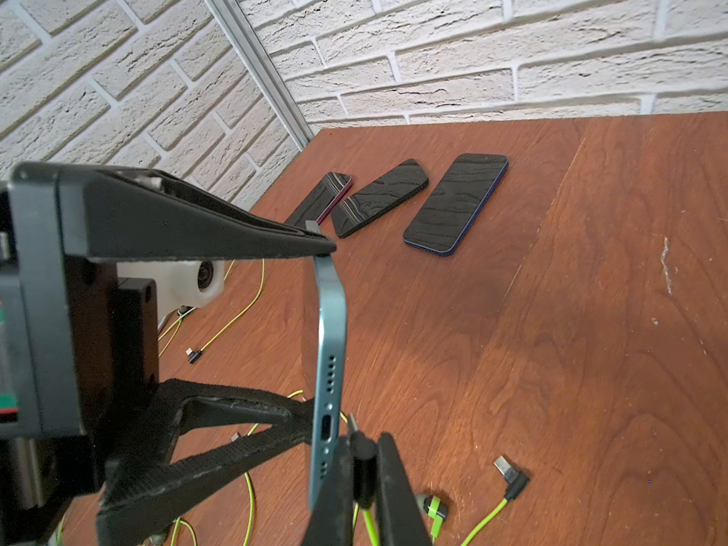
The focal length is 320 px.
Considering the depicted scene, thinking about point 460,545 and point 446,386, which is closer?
point 460,545

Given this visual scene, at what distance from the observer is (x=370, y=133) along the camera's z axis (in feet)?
1.95

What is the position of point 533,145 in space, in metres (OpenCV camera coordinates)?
(0.205, -0.143, 0.389)

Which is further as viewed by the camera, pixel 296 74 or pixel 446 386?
pixel 296 74

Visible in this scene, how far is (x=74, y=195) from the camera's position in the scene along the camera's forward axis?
0.261ft

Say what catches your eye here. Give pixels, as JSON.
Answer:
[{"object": "small plug", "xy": [354, 429]}]

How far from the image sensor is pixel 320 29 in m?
0.53

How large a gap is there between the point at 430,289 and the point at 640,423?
0.605 ft

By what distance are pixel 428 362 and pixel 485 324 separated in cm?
5.9

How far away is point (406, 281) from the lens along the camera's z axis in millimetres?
357

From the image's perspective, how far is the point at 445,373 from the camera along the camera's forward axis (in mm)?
279

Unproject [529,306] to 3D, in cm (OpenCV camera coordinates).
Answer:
(14.4, 2.7, 28.0)

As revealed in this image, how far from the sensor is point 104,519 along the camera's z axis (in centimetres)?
10.1

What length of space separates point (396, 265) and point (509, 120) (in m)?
0.26

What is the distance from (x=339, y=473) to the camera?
2.89 inches

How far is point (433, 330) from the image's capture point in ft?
1.01

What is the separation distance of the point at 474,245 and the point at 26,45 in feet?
2.06

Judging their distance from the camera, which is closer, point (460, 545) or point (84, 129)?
point (460, 545)
